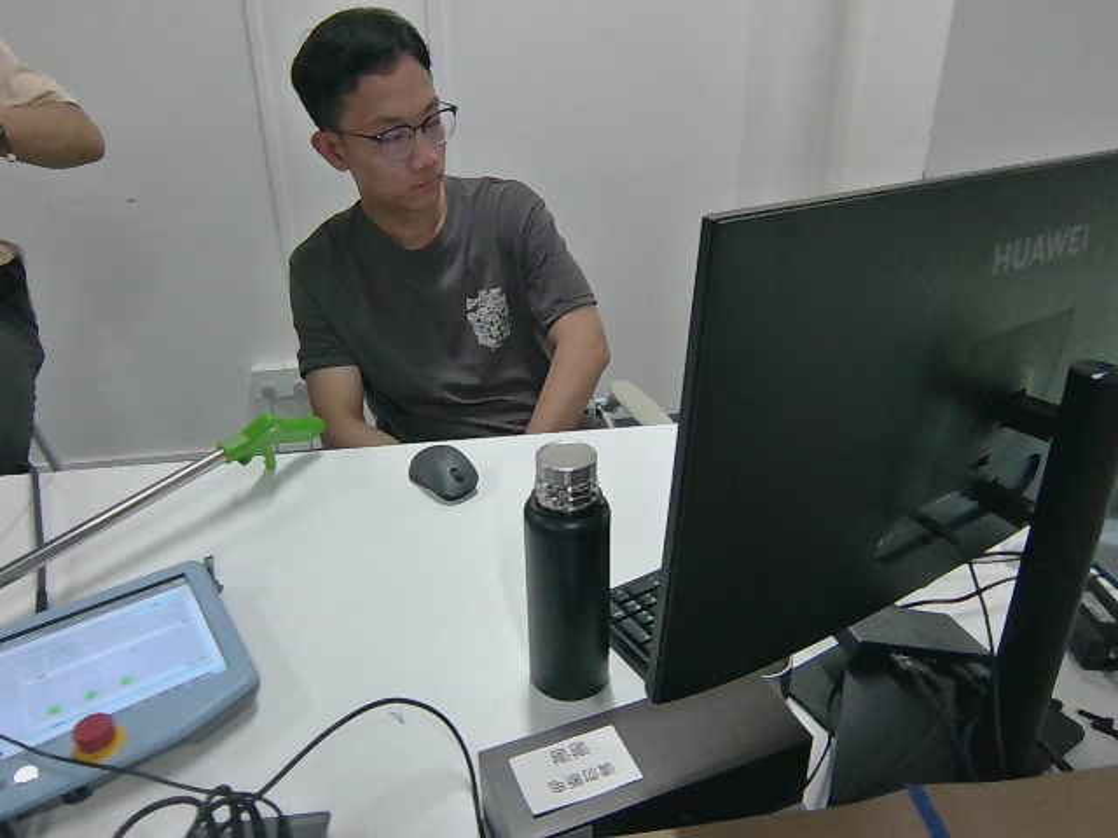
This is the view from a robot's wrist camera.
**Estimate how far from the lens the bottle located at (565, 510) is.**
0.622 m

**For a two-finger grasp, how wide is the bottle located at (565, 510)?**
0.066 m

